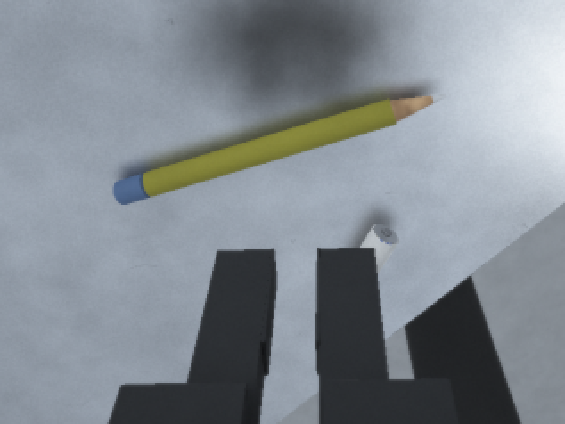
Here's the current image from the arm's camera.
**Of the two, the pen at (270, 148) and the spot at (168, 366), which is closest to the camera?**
pen at (270, 148)

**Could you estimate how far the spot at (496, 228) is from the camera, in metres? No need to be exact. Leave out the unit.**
0.22

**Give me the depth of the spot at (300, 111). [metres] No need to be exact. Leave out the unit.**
0.19

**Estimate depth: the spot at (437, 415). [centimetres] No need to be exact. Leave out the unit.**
11

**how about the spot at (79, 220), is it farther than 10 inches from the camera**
no

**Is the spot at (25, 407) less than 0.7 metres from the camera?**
yes

